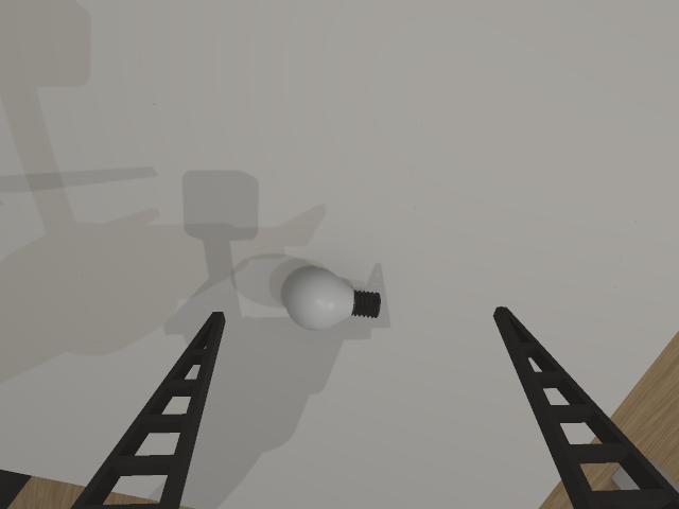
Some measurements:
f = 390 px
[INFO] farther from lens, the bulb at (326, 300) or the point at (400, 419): point at (400, 419)
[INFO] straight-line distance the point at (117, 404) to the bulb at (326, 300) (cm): 18.5
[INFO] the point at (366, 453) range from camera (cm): 31.6
